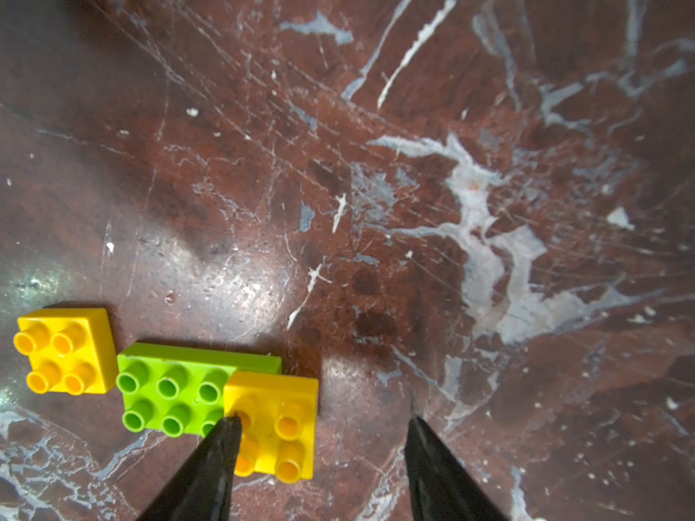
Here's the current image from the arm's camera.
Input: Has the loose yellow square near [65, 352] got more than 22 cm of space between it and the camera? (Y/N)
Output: N.
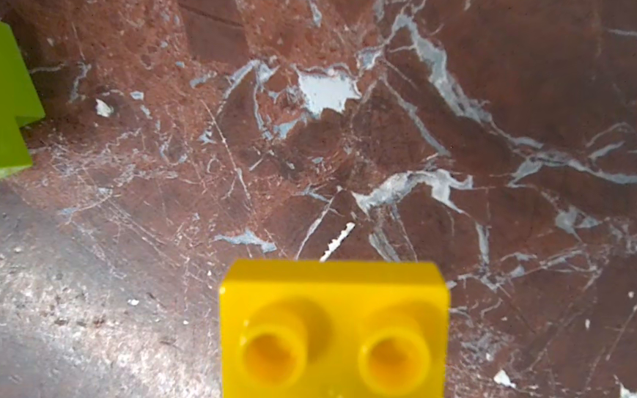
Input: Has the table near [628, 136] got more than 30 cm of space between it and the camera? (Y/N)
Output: N.
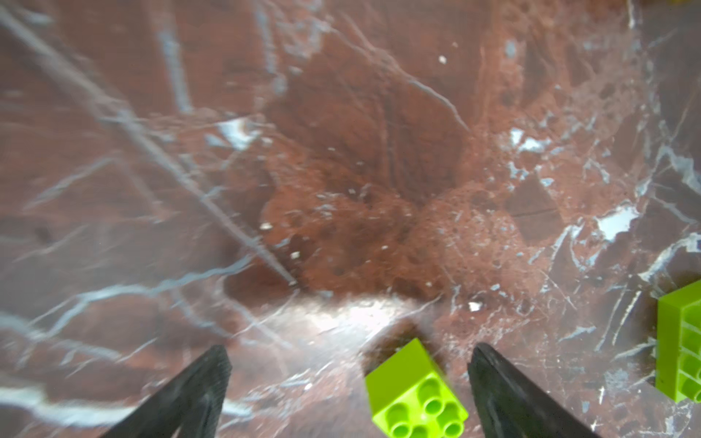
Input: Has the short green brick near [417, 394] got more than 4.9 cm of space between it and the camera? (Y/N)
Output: Y.
